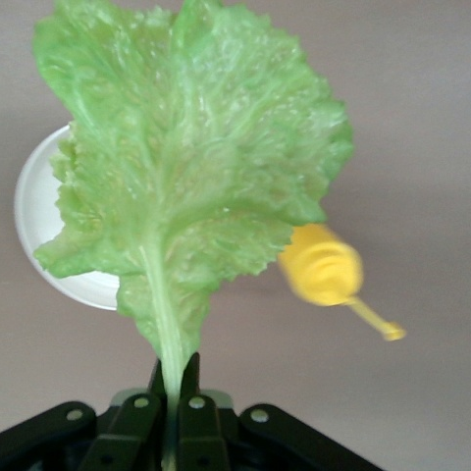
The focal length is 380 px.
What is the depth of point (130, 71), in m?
0.13
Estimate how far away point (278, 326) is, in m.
0.45
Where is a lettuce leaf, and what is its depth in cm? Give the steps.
Pixel: (208, 144)
Opposite edges: (34, 55), (277, 253)
Apparent size = √((277 - 34)² + (253 - 55)²) = 313 px
True size ≈ 11.4 cm
Depth = focal length × true size / apparent size = 380 × 11.4 / 313 = 13.8 cm
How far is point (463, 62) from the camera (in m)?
0.36
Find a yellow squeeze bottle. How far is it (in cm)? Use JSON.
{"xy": [322, 267], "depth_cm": 26.6}
